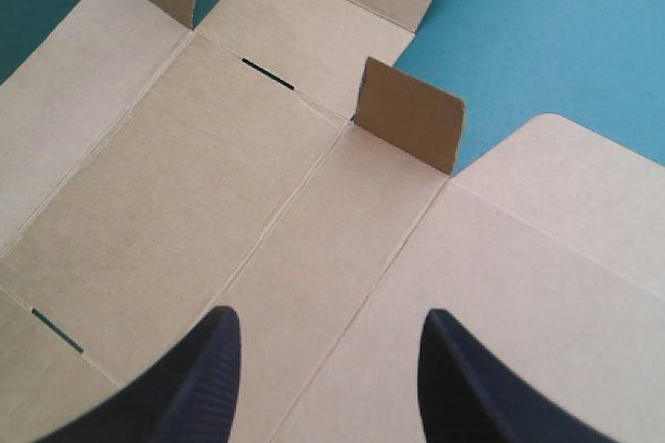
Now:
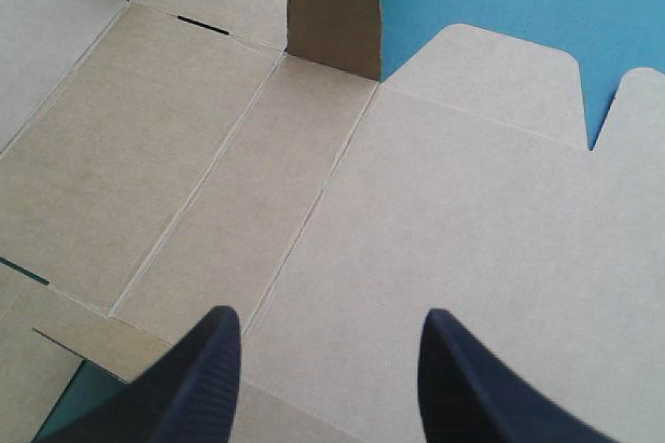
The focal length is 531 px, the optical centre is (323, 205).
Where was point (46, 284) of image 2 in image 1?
[81, 351]
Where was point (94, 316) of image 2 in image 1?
hidden
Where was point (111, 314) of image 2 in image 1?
hidden
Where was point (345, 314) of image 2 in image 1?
out of view
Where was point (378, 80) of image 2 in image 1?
[449, 174]
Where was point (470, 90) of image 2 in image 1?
[550, 201]
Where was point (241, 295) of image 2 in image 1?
[269, 403]
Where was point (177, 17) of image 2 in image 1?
[241, 60]
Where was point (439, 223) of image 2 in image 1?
hidden
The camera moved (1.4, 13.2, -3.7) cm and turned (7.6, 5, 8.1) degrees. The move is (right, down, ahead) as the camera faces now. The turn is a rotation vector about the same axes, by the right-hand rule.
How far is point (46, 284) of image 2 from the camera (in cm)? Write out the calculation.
In image 1: (81, 351)
Lens distortion: small
With the camera's turn undone = (81, 351) rotated by (-7.6, -5, -8.1) degrees = (39, 479)
Shift in y = 479 - 284 = 195 px
Pixels from centre = 479 - 205 = 274 px
Depth = (focal length * move down - pixels from centre * move ahead) / shift = (531 * 13.2 - 274 * (-3.7)) / 195 = (7009.2 - (-1013.8)) / 195 = 8023 / 195 = 41.1 cm
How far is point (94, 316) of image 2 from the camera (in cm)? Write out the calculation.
In image 1: hidden, so can't triangulate
Depth by eye: about 40.0 cm
